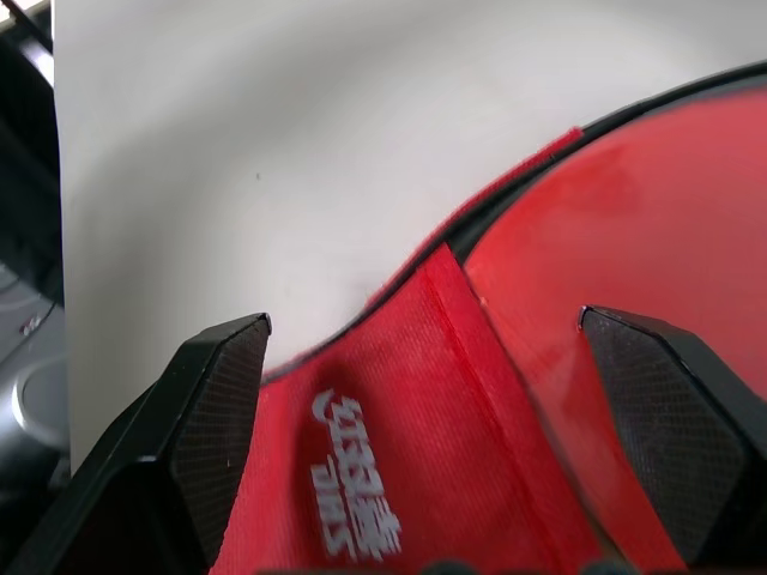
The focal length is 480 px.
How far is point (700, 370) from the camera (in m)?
0.067
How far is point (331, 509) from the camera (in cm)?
9.7
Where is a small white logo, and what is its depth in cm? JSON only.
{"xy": [374, 521], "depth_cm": 9.3}
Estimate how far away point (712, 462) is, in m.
0.063
